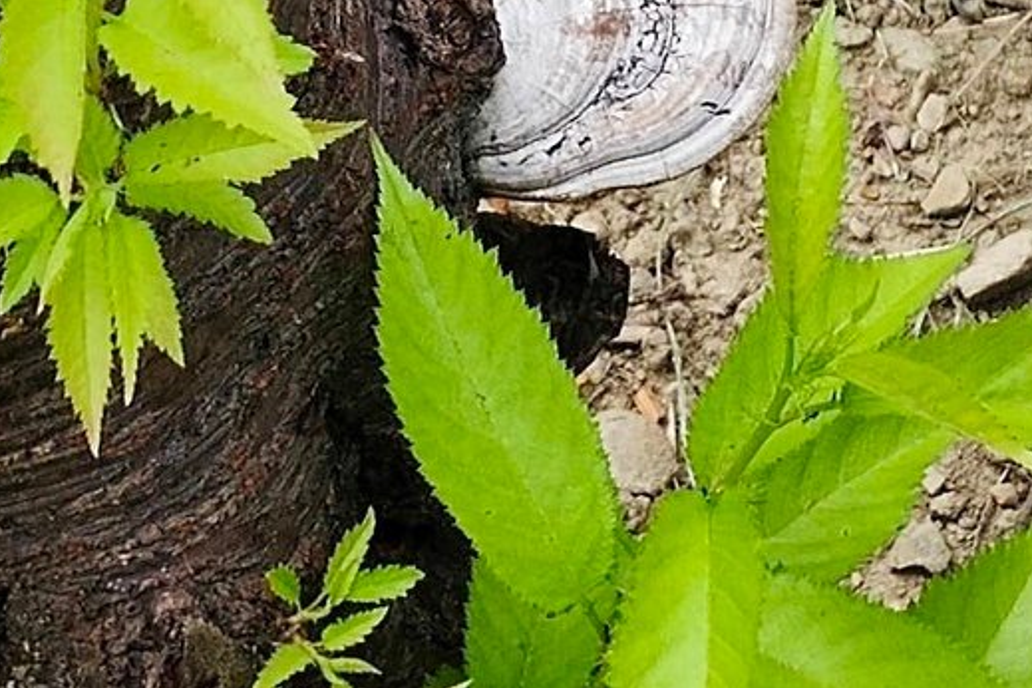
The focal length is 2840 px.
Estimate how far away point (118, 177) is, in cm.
60.4
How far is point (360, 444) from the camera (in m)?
0.770
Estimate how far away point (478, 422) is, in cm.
65.9
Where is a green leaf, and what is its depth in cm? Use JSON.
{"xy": [490, 402], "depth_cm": 66.1}
